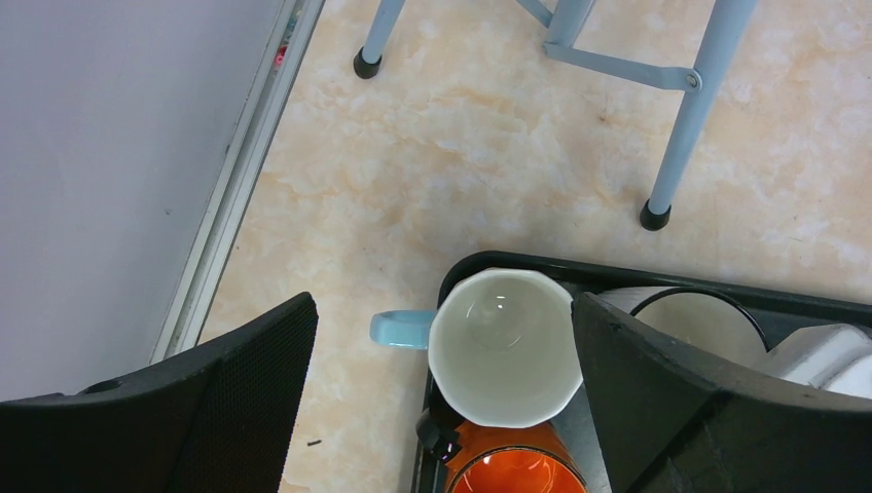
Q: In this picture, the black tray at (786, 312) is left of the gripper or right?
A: right
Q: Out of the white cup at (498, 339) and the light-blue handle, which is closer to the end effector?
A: light-blue handle
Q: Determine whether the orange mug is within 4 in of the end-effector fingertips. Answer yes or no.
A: no
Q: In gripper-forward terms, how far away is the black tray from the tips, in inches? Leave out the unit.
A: 3.5
